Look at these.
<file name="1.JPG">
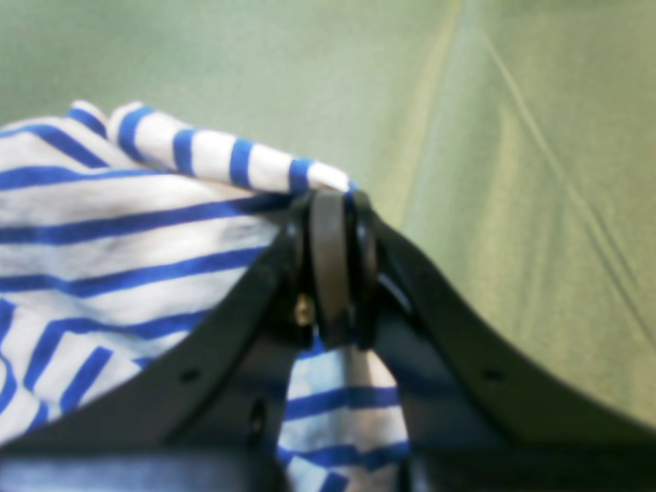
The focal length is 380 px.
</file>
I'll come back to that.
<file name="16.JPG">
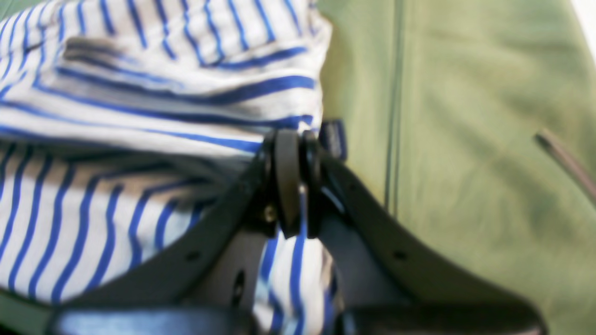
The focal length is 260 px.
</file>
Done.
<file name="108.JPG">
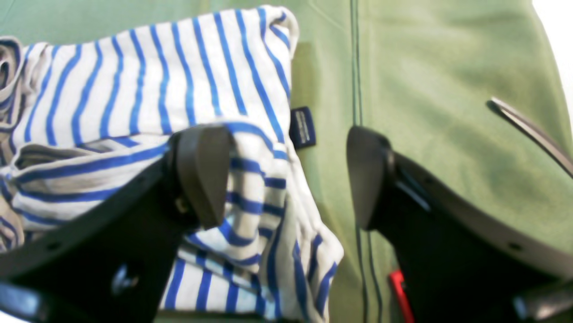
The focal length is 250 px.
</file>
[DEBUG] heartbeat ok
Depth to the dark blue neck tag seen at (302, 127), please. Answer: Around 18.3cm.
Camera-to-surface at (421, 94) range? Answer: It's roughly 19.7cm from the lens.
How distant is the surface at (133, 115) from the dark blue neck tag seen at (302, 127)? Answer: Somewhere around 11.5cm.
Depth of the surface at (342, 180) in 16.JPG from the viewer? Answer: Estimated at 8.6cm.
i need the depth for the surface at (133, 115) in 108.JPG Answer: Depth: 16.1cm.
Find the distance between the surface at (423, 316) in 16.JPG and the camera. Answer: Roughly 3.8cm.
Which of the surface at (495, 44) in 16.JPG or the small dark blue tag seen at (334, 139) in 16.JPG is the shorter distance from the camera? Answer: Looks like the small dark blue tag seen at (334, 139) in 16.JPG.
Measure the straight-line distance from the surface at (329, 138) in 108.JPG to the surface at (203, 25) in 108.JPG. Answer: That's roughly 13.2cm.
